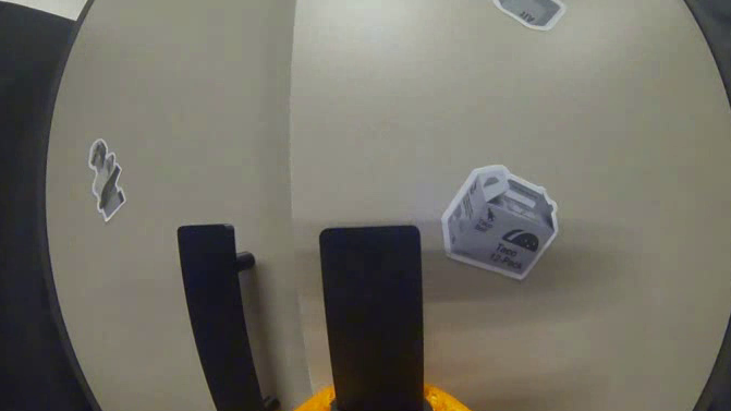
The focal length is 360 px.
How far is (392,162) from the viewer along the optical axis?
13.7cm

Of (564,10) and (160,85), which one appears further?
(160,85)

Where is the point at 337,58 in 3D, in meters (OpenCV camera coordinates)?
(-0.013, -0.074, 0.141)

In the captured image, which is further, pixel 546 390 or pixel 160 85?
pixel 160 85

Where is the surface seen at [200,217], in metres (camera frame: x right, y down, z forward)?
(-0.088, 0.006, 0.173)

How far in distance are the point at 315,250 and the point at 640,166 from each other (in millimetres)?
149

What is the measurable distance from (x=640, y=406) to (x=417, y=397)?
5.32 inches

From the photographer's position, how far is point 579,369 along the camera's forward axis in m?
0.121

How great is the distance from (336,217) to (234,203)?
64 mm

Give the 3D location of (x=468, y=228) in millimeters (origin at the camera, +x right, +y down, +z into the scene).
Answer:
(40, 10, 131)

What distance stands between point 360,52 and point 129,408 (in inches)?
12.42

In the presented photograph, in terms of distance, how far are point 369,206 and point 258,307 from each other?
0.264ft

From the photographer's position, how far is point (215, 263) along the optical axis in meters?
0.132

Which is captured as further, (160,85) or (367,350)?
(160,85)

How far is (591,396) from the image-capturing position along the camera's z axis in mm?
118

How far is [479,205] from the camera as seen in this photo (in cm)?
13.1

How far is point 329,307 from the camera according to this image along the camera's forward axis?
107 millimetres

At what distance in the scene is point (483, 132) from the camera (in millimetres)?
132

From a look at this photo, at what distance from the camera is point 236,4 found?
16.9 centimetres

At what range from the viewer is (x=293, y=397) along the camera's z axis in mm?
156

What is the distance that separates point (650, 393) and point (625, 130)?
0.154 m
